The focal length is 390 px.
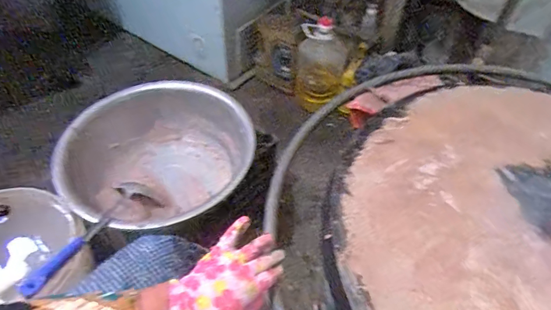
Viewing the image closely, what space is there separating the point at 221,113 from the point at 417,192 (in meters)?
0.581

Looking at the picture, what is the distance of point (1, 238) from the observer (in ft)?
2.332

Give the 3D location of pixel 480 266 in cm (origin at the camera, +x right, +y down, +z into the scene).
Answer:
(26.0, 14.0, 48.9)

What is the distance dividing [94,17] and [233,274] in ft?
4.167

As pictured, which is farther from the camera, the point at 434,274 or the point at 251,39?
the point at 251,39

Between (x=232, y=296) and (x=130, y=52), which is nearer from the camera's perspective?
(x=232, y=296)

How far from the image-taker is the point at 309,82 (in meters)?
1.491

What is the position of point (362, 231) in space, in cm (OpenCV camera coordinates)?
(11.7, 10.2, 51.8)

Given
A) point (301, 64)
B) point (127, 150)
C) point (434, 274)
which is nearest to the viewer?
point (434, 274)

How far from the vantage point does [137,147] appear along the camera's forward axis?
97.4cm

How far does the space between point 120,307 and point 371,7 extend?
44.99 inches

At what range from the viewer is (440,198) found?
0.553 m

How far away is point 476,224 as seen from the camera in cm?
52.5

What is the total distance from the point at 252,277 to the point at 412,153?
0.313m

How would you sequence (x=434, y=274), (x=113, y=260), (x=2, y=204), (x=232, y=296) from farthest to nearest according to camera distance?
(x=2, y=204)
(x=113, y=260)
(x=434, y=274)
(x=232, y=296)

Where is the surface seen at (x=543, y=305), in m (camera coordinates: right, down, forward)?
(0.316, 0.177, 0.455)

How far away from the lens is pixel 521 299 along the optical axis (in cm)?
46.2

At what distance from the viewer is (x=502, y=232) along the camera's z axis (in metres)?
0.516

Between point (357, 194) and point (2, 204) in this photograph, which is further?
point (2, 204)

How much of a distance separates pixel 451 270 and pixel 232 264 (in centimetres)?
27.5

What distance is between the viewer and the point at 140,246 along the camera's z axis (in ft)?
1.828

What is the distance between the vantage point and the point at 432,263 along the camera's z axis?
19.30 inches

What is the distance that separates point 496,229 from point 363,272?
0.197 meters
